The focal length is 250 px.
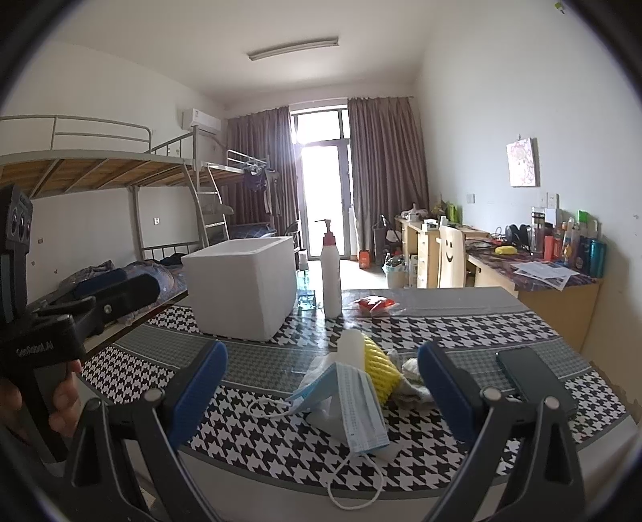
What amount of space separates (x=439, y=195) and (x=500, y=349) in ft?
10.24

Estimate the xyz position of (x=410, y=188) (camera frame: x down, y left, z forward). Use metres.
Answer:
(-1.324, -1.394, 3.520)

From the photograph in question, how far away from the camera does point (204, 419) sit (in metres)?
0.24

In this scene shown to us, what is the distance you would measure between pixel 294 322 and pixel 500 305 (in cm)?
47.4

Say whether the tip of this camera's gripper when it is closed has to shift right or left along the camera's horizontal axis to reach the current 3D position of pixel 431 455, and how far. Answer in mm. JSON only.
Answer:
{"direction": "right", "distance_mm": 106}

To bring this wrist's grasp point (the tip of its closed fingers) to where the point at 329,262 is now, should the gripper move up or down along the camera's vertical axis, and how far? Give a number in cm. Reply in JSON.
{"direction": "up", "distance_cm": 5.8}

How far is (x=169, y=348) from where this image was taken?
39.0cm

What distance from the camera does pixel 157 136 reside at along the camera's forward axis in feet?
7.39

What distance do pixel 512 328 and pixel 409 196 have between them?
11.809ft

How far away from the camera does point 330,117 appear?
3.57 meters

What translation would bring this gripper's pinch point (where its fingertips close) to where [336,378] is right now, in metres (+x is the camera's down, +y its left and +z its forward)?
(0.067, -0.014, 0.101)

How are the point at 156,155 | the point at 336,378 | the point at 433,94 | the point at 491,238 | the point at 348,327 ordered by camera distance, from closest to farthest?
1. the point at 336,378
2. the point at 348,327
3. the point at 491,238
4. the point at 156,155
5. the point at 433,94

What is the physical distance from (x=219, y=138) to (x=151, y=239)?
2.26m

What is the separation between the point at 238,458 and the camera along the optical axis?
0.19 meters

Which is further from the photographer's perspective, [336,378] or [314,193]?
[314,193]

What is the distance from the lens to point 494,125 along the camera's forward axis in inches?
48.59

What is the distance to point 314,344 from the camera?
0.40 meters

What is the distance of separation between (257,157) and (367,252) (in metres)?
2.42

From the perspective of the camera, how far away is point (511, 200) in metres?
1.24

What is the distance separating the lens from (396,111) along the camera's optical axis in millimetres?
3200

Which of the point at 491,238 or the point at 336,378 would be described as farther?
the point at 491,238

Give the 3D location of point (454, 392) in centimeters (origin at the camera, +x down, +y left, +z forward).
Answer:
(4.2, -4.7, 7.1)

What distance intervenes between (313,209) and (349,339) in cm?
390.2

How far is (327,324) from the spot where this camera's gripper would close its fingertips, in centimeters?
35.1

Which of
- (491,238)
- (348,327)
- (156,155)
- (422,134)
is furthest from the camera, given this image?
(422,134)

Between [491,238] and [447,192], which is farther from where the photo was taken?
[447,192]

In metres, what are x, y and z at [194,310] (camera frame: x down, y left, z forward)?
(0.073, 0.252, 0.438)
